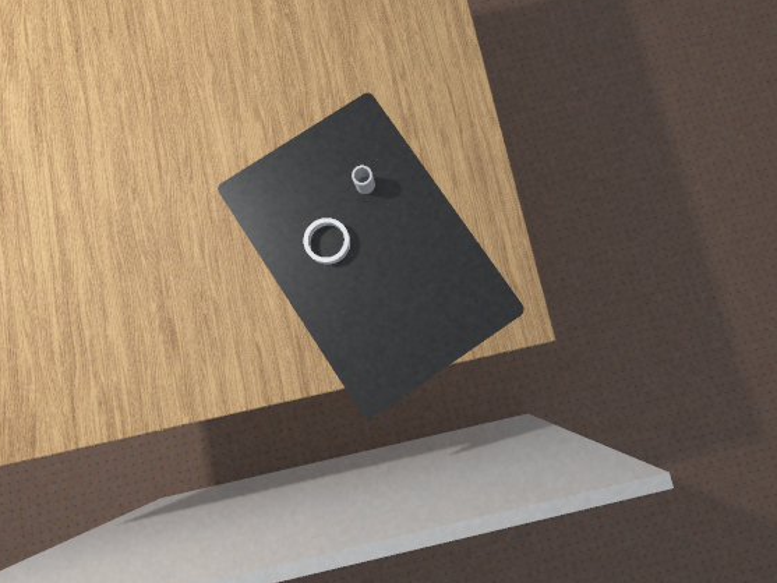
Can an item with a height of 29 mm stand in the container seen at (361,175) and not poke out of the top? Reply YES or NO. YES.
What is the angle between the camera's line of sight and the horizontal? 80 deg.
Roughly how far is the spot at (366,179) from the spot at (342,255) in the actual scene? 178 mm.
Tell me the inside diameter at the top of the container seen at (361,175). 33 mm.
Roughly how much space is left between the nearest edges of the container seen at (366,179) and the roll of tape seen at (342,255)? 82 mm.
